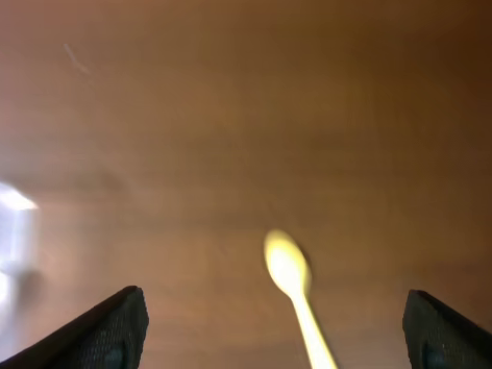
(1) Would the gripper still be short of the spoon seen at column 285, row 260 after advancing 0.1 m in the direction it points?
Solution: yes
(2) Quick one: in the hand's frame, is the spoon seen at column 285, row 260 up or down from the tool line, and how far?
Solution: 0.124 m down
